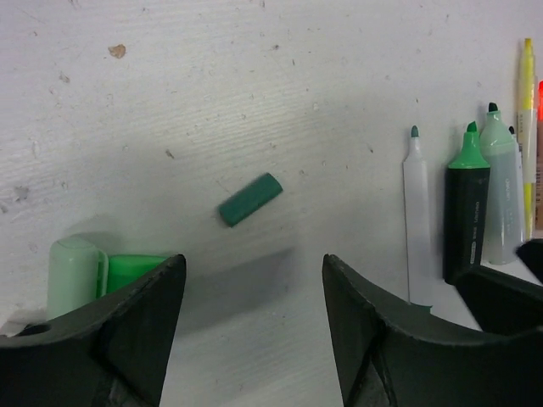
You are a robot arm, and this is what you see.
The depth of the dark green pen cap near <249, 199> is 0.161 m.
The pale green cap near <75, 275> sits 0.073 m from the gripper's fingertips.
The camera is separated from the bright green cap near <131, 267> by 0.137 m.
Horizontally, the bright green cap near <131, 267> is offset from the gripper to the left.
